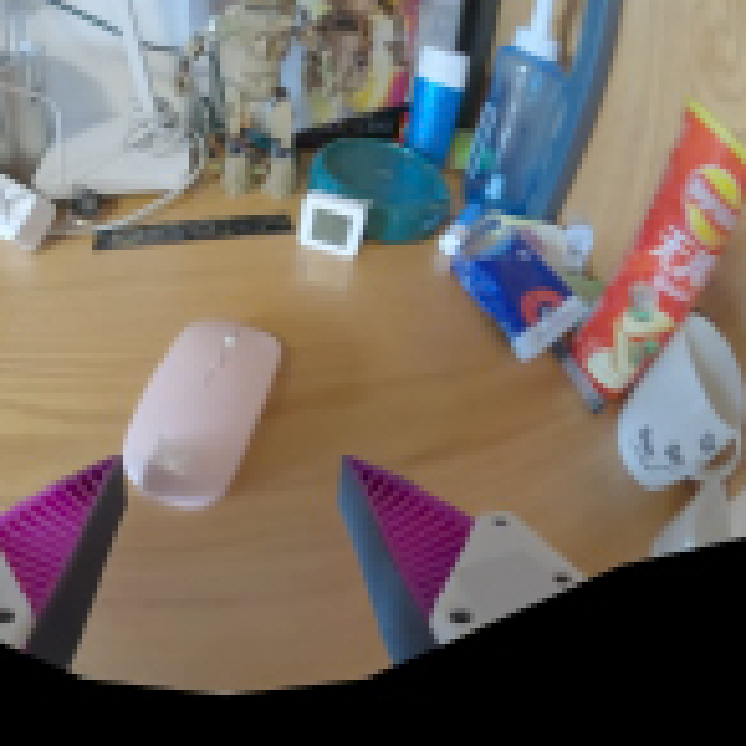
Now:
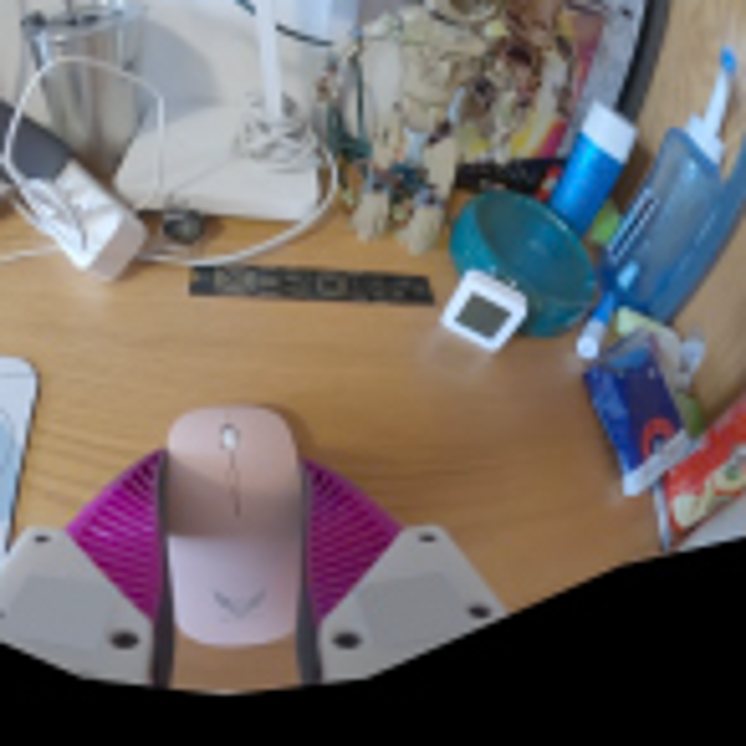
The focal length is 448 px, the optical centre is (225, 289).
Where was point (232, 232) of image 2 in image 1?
[125, 205]
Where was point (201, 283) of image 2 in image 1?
[101, 242]
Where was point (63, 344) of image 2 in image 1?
[1, 299]
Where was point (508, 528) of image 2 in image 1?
[384, 388]
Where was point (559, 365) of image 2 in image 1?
[426, 265]
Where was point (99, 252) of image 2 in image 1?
[21, 226]
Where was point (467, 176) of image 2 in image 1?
[324, 134]
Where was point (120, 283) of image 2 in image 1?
[40, 252]
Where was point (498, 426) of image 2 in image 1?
[359, 310]
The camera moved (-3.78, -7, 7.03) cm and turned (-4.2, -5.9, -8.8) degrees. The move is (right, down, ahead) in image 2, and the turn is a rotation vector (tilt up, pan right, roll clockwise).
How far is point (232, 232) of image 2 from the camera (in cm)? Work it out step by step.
Match in image 1: (125, 205)
Lens distortion: small
With the camera's turn undone = (125, 205) rotated by (4.2, 5.9, 8.8) degrees = (187, 161)
Shift in y = 161 - 232 = -71 px
Pixels from centre = 161 - 289 = -128 px
Depth = (focal length * move down - pixels from centre * move ahead) / shift = (448 * (-7) - (-128) * 7.03) / (-71) = (-3136 - (-899.84)) / (-71) = -2236.16 / (-71) = 31.5 cm
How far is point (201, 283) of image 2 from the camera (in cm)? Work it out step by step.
Match in image 1: (101, 242)
Lens distortion: small
With the camera's turn undone = (101, 242) rotated by (4.2, 5.9, 8.8) degrees = (159, 195)
Shift in y = 195 - 283 = -88 px
Pixels from centre = 195 - 289 = -94 px
Depth = (focal length * move down - pixels from centre * move ahead) / shift = (448 * (-7) - (-94) * 7.03) / (-88) = (-3136 - (-660.82)) / (-88) = -2475.18 / (-88) = 28.1 cm
